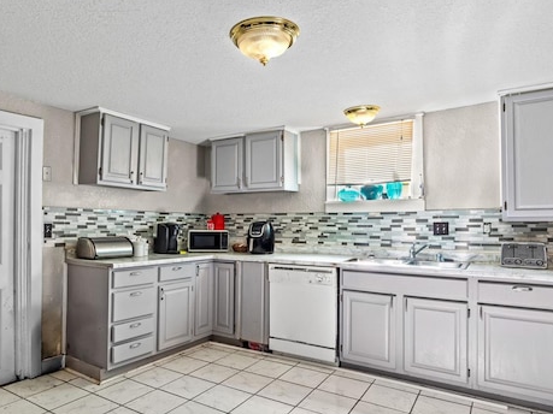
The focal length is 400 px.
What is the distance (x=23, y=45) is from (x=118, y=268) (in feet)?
5.43

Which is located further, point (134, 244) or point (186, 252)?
point (186, 252)

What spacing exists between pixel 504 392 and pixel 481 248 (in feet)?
3.71

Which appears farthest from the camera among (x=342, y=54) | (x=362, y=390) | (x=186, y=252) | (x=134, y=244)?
(x=186, y=252)

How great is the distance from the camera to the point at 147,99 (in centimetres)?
314

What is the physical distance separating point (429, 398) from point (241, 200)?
2770 millimetres

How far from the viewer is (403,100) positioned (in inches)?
132

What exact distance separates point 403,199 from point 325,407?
1978 millimetres

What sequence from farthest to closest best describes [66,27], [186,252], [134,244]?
[186,252] → [134,244] → [66,27]

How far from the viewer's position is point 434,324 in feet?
9.94

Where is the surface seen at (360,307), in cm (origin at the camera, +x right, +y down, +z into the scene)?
(67, 82, 332)

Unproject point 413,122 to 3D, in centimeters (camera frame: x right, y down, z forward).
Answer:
(122, -76, 378)

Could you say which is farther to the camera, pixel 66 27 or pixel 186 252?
pixel 186 252

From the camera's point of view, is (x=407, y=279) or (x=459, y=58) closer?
(x=459, y=58)

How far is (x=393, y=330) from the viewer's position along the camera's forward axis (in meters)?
3.17

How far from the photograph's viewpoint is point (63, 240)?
128 inches

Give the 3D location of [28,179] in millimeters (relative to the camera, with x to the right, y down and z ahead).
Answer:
(-1964, -216, 2977)

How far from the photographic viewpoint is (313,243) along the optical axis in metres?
4.25

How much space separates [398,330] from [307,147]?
208 centimetres

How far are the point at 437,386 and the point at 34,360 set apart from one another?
310 cm

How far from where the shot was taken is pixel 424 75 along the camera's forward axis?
280 centimetres

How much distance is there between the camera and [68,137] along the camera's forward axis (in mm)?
3358

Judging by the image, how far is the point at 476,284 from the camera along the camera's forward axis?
9.51ft
